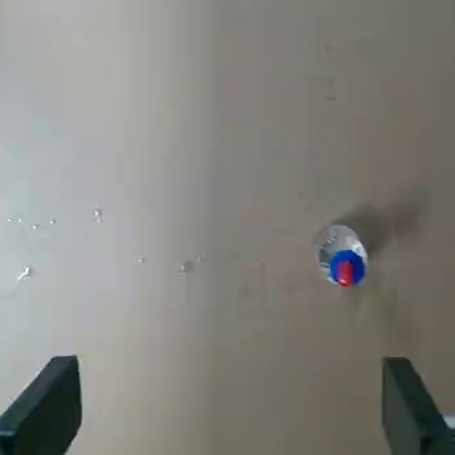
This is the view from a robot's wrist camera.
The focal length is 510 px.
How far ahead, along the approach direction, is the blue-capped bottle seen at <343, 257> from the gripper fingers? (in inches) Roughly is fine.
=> 14 inches.
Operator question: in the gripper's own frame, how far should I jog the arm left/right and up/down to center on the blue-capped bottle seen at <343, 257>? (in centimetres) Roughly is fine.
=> 9 centimetres right, 6 centimetres down.
